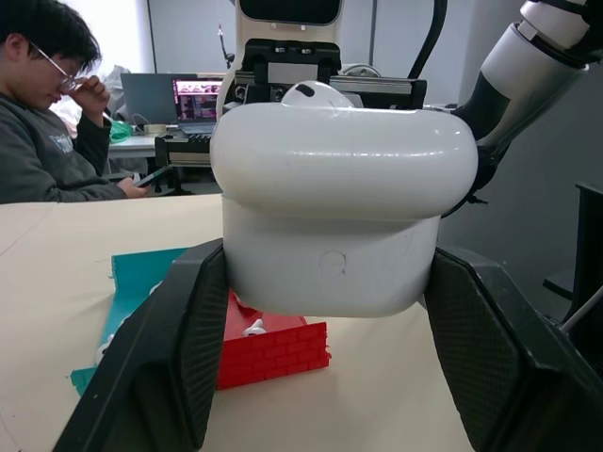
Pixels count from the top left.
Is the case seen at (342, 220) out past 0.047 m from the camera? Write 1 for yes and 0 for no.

1

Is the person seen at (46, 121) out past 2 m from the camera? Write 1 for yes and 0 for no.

0

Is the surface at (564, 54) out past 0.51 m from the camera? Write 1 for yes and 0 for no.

0

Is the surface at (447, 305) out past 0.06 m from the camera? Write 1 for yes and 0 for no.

1

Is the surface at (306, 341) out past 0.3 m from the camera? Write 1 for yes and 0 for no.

0

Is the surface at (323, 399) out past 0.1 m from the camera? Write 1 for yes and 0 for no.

1

